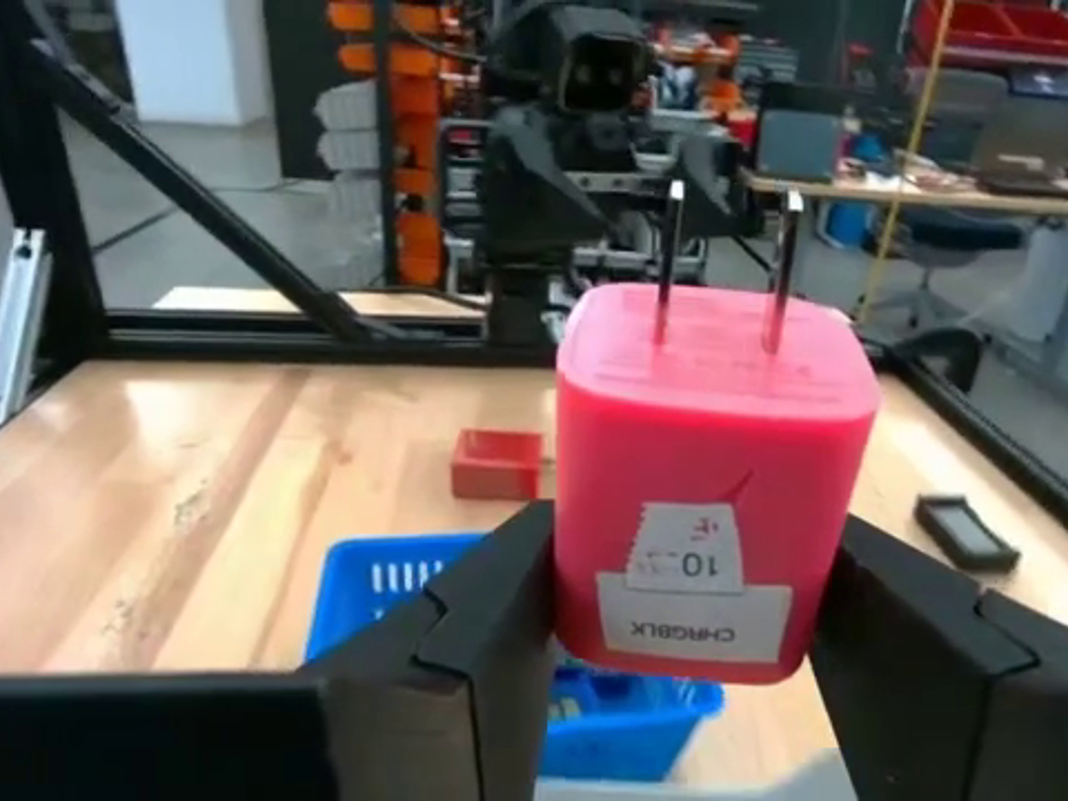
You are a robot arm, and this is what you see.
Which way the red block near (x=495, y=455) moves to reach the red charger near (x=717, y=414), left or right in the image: right.
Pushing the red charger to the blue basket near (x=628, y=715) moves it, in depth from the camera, farther
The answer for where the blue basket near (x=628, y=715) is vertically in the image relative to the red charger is down.
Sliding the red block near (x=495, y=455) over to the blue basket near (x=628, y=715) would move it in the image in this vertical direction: down.
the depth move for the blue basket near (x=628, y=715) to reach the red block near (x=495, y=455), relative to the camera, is farther
